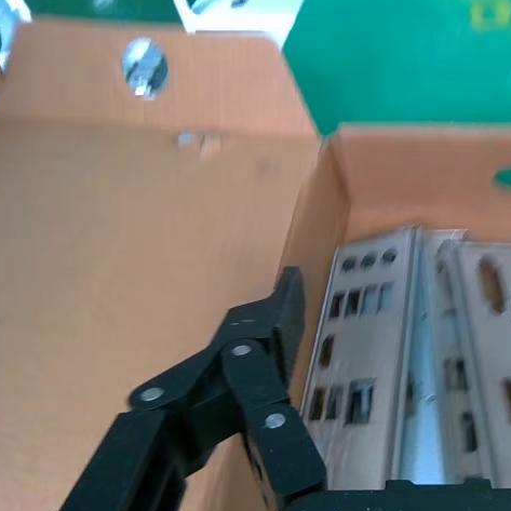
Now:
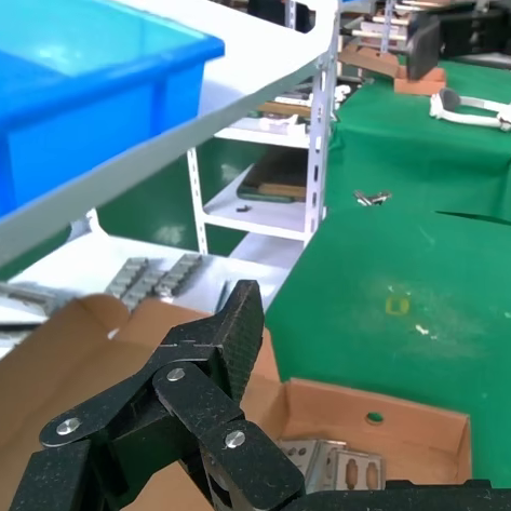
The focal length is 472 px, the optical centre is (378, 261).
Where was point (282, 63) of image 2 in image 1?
out of view
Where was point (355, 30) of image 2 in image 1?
out of view
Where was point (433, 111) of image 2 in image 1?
out of view
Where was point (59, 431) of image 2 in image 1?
on the gripper
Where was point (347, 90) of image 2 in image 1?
out of view
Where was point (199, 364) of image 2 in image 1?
on the gripper
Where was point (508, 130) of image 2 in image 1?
out of view
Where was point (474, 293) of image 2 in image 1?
out of view
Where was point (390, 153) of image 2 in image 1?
out of view
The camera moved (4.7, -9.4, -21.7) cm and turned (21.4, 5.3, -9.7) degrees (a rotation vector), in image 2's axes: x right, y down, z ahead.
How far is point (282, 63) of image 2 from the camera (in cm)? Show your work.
Same point in image 1: out of view, so can't triangulate
Estimated depth ≈ 56.1 cm
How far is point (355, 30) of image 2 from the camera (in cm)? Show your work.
Same point in image 1: out of view, so can't triangulate
Estimated depth ≈ 244.7 cm
